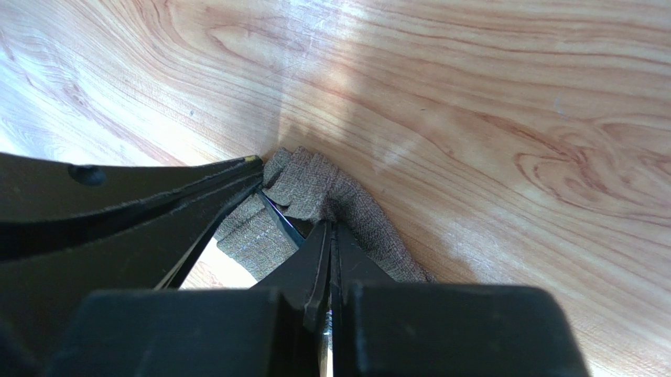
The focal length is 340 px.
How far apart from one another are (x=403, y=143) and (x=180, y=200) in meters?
0.078

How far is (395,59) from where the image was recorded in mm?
105

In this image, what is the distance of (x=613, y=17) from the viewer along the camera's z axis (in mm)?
75

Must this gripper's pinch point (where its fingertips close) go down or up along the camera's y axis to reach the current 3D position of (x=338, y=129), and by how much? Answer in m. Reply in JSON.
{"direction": "up", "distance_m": 0.039}

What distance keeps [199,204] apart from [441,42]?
91 mm

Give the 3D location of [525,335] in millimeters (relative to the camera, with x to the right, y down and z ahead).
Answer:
(18, 14, 31)

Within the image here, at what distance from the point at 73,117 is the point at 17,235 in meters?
0.252

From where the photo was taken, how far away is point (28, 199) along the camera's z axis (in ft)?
0.226

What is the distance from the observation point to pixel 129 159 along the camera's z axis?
0.800 feet

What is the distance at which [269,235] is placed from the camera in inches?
6.54

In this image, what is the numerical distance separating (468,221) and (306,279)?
0.068 m

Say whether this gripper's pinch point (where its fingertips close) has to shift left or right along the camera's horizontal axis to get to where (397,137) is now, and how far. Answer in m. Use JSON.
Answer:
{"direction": "right", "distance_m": 0.024}

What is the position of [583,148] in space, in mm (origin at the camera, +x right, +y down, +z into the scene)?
(68, -10, 90)

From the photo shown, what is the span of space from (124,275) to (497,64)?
0.108 metres

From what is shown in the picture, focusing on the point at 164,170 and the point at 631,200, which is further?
the point at 164,170

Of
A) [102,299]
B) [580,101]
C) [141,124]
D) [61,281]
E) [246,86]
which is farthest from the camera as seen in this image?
[141,124]

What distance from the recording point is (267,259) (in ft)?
0.568

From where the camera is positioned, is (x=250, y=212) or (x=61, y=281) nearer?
(x=61, y=281)

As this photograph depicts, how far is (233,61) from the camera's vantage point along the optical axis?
0.465 ft

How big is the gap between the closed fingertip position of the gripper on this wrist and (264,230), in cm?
3.6

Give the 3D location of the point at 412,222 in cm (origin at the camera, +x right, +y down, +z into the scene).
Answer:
(3.2, 1.4, 13.4)

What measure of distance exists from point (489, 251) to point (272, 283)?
0.269 ft

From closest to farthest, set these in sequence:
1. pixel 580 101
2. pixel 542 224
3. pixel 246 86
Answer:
pixel 580 101
pixel 542 224
pixel 246 86

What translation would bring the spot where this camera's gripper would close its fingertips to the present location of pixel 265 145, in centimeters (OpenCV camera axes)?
(-3.0, -3.6, 0.8)

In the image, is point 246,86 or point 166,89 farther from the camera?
point 166,89

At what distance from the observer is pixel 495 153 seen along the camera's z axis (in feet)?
0.338

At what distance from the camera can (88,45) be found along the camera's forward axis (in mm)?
196
